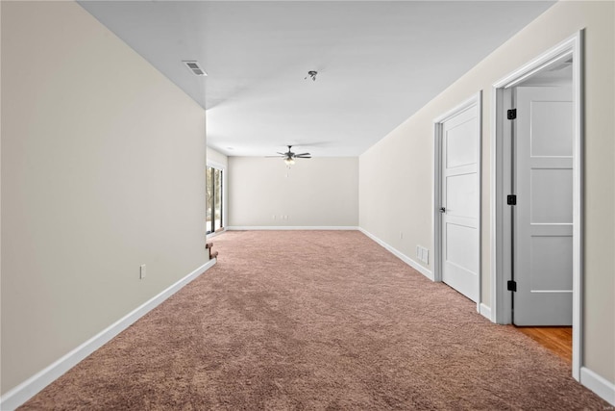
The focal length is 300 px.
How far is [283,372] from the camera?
1957 mm

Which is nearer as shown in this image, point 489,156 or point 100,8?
point 100,8

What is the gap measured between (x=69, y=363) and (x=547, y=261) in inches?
148

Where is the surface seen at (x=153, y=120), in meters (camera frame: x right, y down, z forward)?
(-1.57, -0.86, 3.10)

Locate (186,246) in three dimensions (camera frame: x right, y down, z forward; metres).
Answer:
(-1.58, 0.54, 3.99)

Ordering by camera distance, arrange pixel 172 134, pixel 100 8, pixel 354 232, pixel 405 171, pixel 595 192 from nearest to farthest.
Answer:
pixel 595 192 < pixel 100 8 < pixel 172 134 < pixel 405 171 < pixel 354 232

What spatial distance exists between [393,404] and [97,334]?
2149mm

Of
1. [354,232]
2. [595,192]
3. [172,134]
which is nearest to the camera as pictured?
[595,192]

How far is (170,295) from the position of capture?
3477 mm

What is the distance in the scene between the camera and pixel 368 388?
5.90ft

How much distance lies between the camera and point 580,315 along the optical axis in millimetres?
1846

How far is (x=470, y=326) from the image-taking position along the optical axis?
8.77ft

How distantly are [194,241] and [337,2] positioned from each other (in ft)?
11.1

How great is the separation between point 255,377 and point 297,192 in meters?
8.84

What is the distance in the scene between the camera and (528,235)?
2670 millimetres

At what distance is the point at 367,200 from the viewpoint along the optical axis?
9.07m

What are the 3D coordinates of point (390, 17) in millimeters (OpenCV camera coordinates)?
(619, -1396, 2270)

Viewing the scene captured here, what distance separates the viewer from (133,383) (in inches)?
73.0

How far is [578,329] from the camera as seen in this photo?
1858mm

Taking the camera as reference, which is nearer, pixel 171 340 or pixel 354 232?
pixel 171 340

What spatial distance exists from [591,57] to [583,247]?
3.70ft

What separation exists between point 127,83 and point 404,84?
293 cm

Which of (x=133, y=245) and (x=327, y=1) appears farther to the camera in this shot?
(x=133, y=245)
